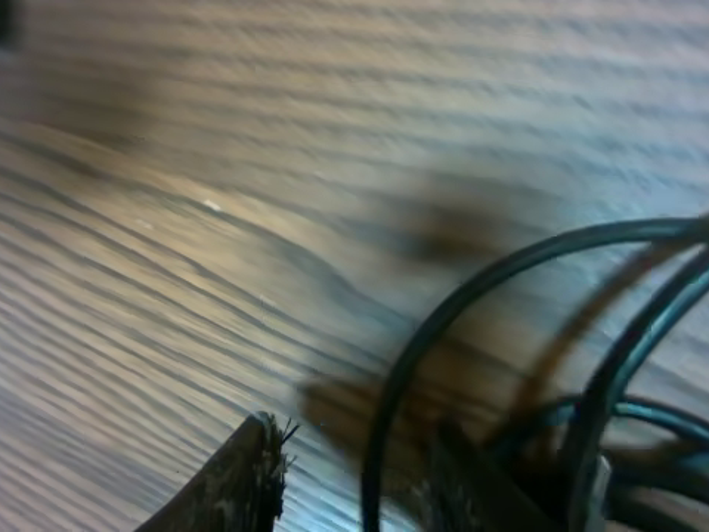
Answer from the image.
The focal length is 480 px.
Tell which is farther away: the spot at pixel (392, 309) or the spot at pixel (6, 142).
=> The spot at pixel (6, 142), it's more distant.
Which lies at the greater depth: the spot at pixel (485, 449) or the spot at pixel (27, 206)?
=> The spot at pixel (27, 206) is the more distant one.
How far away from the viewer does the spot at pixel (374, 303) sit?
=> Looks like 0.106 m.
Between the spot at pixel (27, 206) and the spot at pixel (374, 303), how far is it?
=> About 0.101 m, straight-line.
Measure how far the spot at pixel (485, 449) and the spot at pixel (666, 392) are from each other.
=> Looks like 0.037 m.
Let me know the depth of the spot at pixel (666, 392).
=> Its depth is about 0.091 m.
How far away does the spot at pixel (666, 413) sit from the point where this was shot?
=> The camera is 0.091 m from the spot at pixel (666, 413).
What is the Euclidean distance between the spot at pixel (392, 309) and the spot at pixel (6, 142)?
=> That's roughly 0.118 m.
